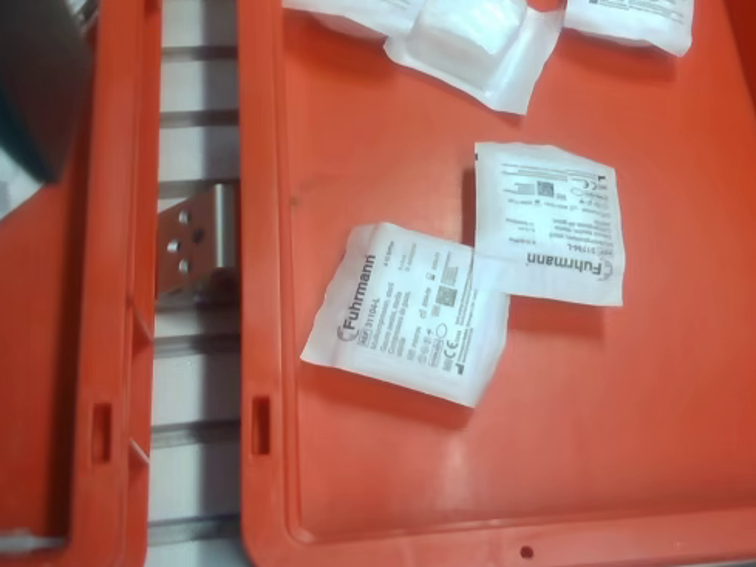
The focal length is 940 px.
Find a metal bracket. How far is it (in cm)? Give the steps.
Position in the image: (197, 229)
Opposite edges: (197, 195), (197, 303)
Apparent size = 303 - 195 = 108 px
True size: about 5.1 cm
Distance from the camera = focal length * true size / apparent size = 940 * 5.1 / 108 = 44.4 cm
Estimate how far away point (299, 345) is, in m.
0.436
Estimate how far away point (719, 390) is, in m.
0.451
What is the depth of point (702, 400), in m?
0.447
